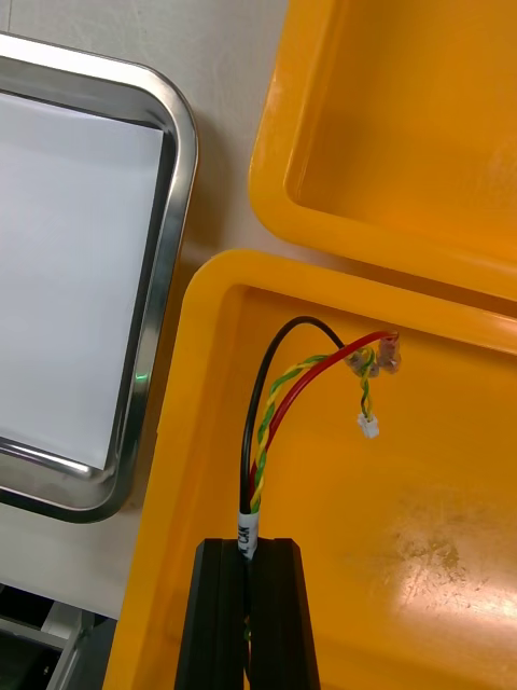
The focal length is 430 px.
[request] Which one's nearer, the point at [28, 532] or the point at [489, 135]?
[reply] point at [489, 135]
[request] the depth at the point at [194, 401] in centimetres? Number only.
[reply] 19.6
[request] I'd like the distance from the camera to the point at [183, 114]. Use centimetres. Number only.
[reply] 20.1
[request] How far are the point at [183, 114] and the point at [28, 532] from each other in centimetres? Number only.
[reply] 29.6
[request] Guess how far the point at [344, 423] is from the lens. Use centimetres. Number only.
[reply] 25.8
